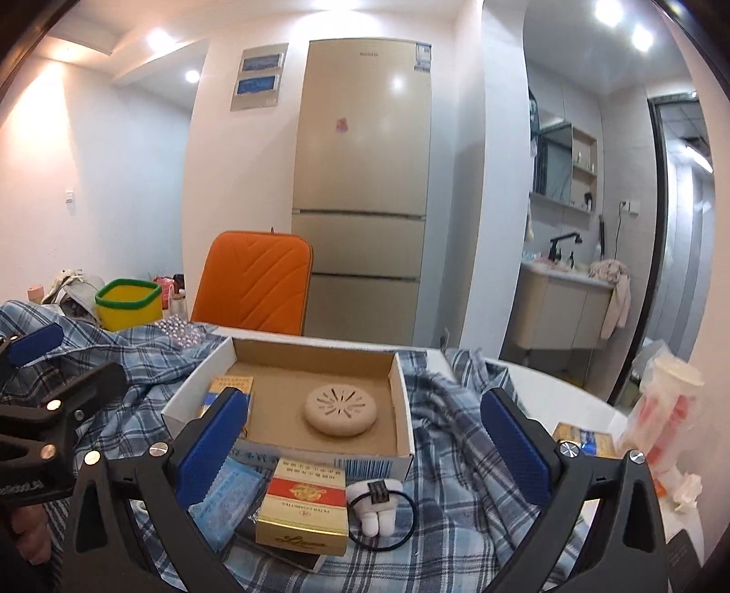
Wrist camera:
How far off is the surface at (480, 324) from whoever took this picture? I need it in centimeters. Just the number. 123.3
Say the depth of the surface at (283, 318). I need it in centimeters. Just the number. 52.6
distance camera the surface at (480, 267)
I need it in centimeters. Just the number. 114.9
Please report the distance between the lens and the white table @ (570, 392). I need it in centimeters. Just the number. 35.9
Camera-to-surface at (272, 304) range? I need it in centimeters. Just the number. 54.4
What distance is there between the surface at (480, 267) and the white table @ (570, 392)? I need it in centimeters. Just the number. 86.8
